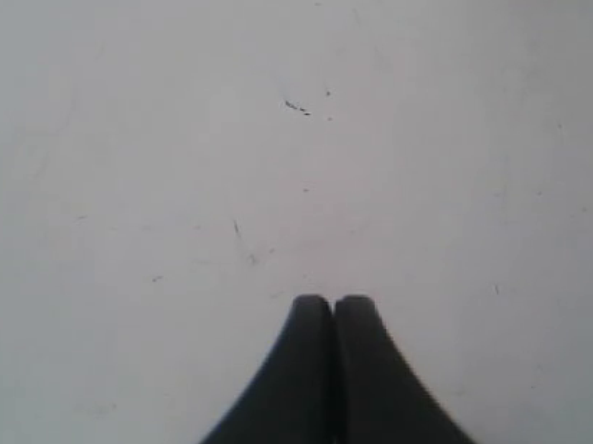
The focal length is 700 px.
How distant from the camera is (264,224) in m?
0.278

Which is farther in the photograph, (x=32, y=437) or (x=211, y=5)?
(x=211, y=5)

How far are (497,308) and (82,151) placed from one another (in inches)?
7.28

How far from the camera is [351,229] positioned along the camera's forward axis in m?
0.273

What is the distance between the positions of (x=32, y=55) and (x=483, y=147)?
0.226 meters

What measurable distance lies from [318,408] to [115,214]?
217 millimetres

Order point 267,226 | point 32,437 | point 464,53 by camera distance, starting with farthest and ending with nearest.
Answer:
point 464,53
point 267,226
point 32,437

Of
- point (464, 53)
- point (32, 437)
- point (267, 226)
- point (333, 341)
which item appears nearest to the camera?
point (333, 341)

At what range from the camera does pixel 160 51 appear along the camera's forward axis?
350 mm

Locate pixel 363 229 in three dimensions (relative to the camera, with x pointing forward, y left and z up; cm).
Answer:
(27.3, -2.6, -0.3)

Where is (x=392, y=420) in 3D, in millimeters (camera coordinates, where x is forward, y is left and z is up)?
(81, -11, -22)

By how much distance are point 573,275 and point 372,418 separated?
7.64 inches

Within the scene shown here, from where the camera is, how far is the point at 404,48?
338mm

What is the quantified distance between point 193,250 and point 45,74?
5.45 inches

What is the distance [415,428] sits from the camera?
0.260 ft

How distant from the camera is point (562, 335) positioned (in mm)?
239

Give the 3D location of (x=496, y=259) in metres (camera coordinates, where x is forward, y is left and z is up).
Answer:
(0.259, -0.073, -0.014)

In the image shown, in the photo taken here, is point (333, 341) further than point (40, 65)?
No

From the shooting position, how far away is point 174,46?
35.1 cm

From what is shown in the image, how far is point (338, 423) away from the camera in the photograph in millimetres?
98

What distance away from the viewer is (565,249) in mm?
260

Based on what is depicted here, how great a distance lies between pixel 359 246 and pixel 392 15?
5.76 inches
